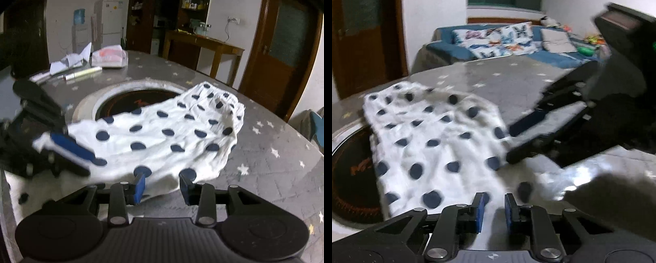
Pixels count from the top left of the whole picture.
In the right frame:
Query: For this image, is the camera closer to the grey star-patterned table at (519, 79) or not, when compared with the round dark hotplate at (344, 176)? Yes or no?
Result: No.
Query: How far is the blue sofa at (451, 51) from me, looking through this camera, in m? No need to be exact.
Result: 1.45 m.
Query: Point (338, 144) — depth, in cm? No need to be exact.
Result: 27 cm.
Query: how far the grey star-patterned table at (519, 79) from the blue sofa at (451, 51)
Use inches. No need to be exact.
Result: 45 in.
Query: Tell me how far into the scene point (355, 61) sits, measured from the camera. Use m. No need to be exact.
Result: 1.70 m.
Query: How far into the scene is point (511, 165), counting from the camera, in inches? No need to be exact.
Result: 9 in.
